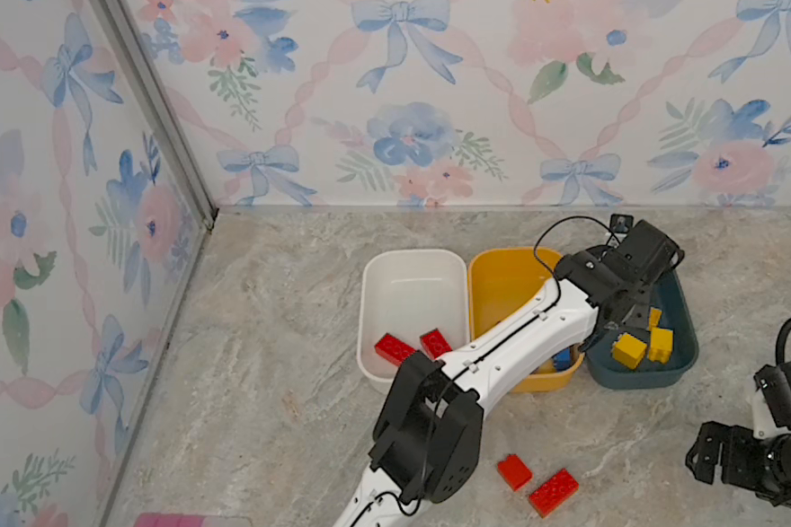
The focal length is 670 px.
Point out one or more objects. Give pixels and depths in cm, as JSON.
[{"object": "yellow lego brick cube", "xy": [629, 351], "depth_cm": 101.2}, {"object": "small red lego brick", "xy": [516, 473], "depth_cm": 91.3}]
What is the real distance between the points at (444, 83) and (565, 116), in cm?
20.9
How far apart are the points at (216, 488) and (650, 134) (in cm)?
86.6
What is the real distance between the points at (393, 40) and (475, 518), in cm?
70.0
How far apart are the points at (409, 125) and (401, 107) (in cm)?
4.0
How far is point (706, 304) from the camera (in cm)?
110.6
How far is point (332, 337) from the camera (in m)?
1.061
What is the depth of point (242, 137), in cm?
114.4
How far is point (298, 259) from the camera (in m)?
1.163
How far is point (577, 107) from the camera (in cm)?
110.4
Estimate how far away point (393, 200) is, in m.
1.251
